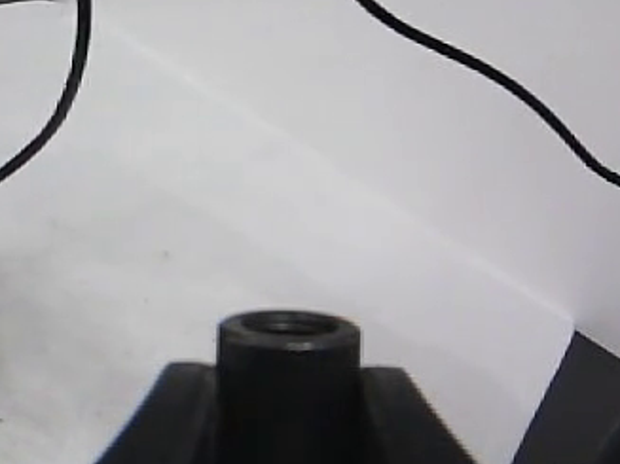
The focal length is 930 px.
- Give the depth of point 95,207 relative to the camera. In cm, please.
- That's 62.1 cm.
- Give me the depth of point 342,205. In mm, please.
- I'd estimate 806 mm.
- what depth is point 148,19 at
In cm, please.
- Roughly 87.7 cm.
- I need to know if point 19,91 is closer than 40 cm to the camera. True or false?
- false
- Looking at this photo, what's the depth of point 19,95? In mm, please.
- Estimated at 715 mm.
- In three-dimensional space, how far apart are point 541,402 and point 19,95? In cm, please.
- ~44.8 cm
